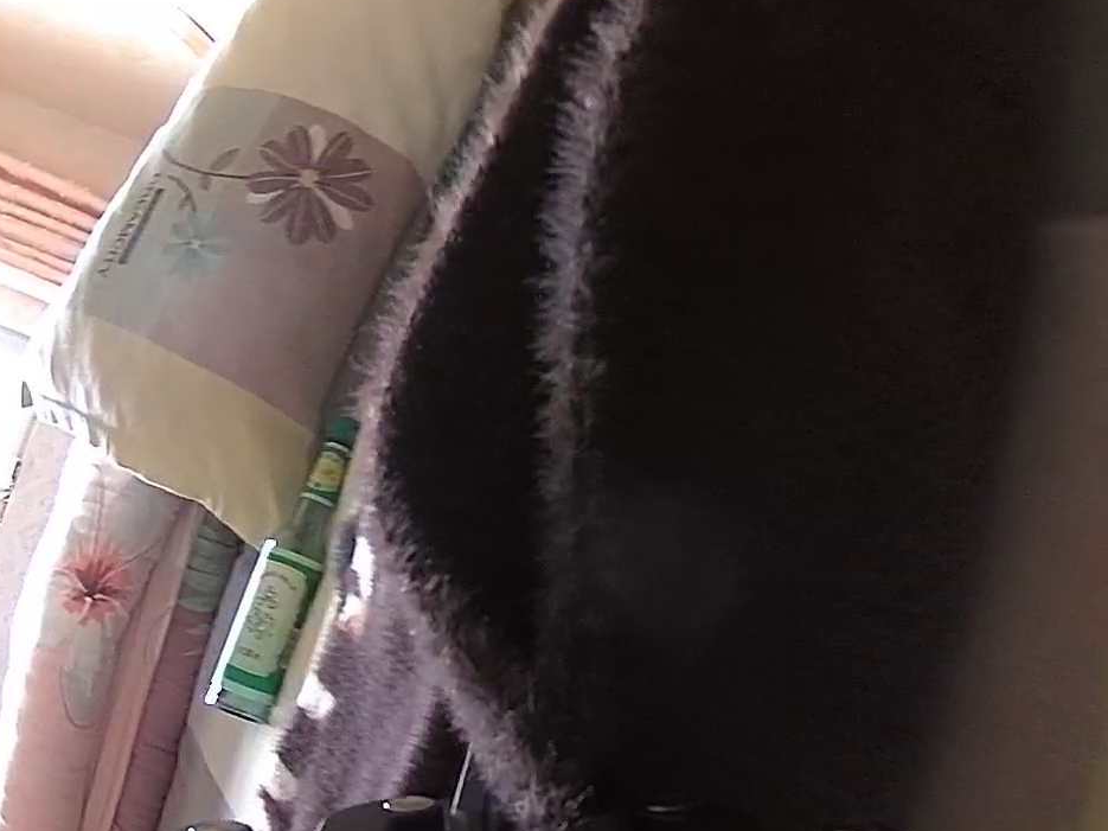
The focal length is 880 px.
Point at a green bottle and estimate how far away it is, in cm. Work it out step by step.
Location: (286, 576)
Edge pixels: (234, 712), (345, 417)
Span in pixels = sqrt((345 - 234)^2 + (712 - 417)^2) = 315 px
True span: about 25.8 cm
Distance = focal length * true span / span in pixels = 880 * 25.8 / 315 = 72.1 cm
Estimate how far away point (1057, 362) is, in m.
0.17
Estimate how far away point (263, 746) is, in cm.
63.7
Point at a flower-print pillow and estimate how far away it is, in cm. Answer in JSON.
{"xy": [193, 342], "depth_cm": 69.3}
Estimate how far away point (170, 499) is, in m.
0.90
